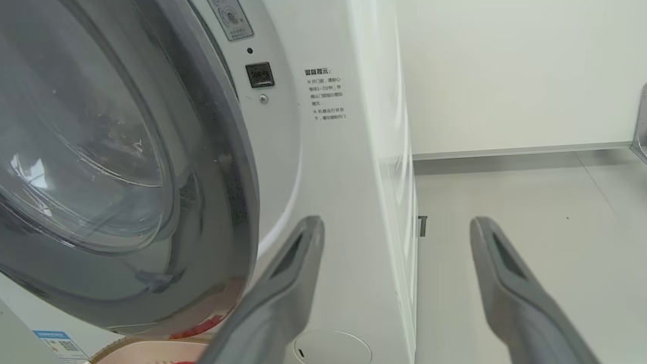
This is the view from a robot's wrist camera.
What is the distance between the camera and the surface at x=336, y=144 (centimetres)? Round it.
Roughly 34 centimetres.

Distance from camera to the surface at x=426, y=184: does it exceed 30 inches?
Yes.

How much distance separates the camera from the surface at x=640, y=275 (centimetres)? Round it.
Roughly 57 centimetres.

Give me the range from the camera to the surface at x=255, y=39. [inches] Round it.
Roughly 13 inches.

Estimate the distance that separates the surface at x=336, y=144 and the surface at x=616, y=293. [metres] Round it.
Roughly 0.57 metres.

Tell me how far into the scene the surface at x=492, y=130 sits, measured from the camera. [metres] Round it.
Roughly 0.89 metres.

